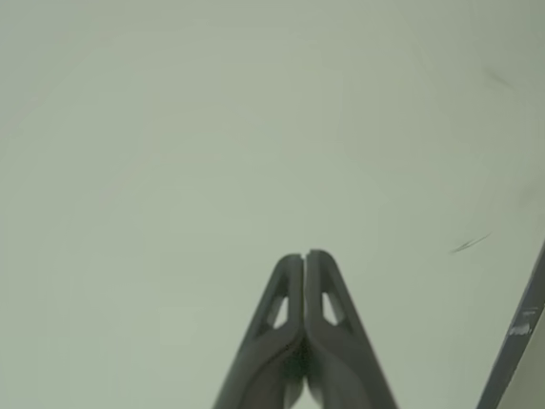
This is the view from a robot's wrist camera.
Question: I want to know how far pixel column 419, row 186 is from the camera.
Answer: Approx. 61.8 cm

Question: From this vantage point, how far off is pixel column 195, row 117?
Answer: Approx. 53.5 cm

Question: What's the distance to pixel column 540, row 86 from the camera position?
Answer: Approx. 57.7 cm

